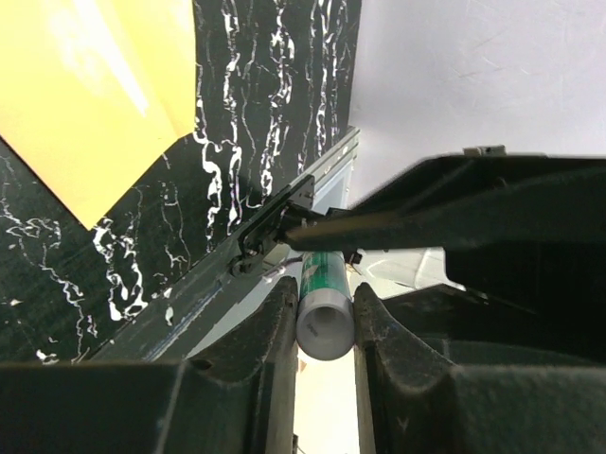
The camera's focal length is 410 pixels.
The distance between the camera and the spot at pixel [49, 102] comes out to 268 mm.
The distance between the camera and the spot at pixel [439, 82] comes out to 677 mm.
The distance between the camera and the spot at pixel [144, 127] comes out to 340 mm.
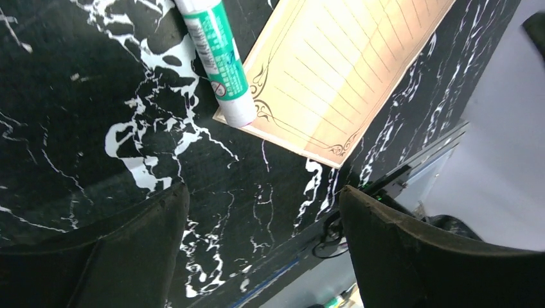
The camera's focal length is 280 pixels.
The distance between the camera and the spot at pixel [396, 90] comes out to 301 mm.
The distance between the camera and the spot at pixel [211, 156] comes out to 190 mm.
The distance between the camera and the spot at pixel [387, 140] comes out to 356 mm.
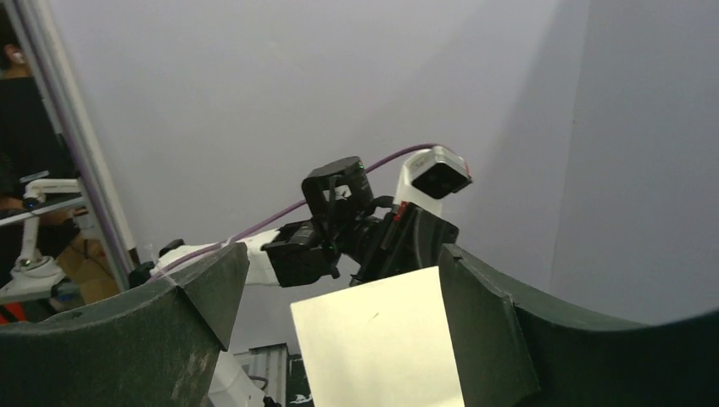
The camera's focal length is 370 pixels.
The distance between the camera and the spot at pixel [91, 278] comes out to 1004 mm.
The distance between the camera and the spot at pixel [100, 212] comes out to 720 mm.
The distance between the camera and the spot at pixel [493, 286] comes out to 96 mm.
